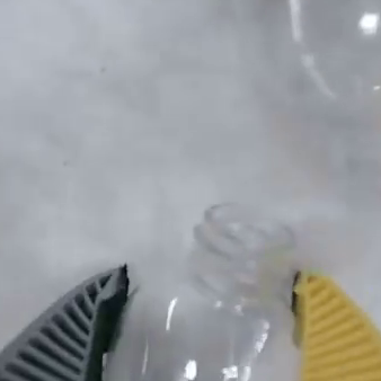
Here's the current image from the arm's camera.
<question>Based on this photo, what's the distance between the spot at pixel <330, 36> and the spot at pixel <335, 238> in centimetres?</question>
<answer>4.9 centimeters</answer>
<question>Which one is closer to the lens, the spot at pixel <324, 27> or the spot at pixel <184, 348>, in this image?</question>
<answer>The spot at pixel <324, 27></answer>
<question>dist the spot at pixel <301, 256> to the spot at pixel <338, 162> in centimetres?</question>
<answer>2.5 centimeters</answer>
<question>How far from the camera would you say the spot at pixel <119, 149> is in centimetres?</question>
<answer>11.7 centimeters</answer>
<question>What distance separates the spot at pixel <301, 256> from the camera in centimetres?</question>
<answer>12.7 centimeters</answer>
<question>How far from the camera would you say the spot at pixel <330, 36> is in centimetres?</question>
<answer>10.8 centimeters</answer>
<question>At what distance from the camera does the spot at pixel <335, 238> appear in centimetres?</question>
<answer>12.7 centimeters</answer>
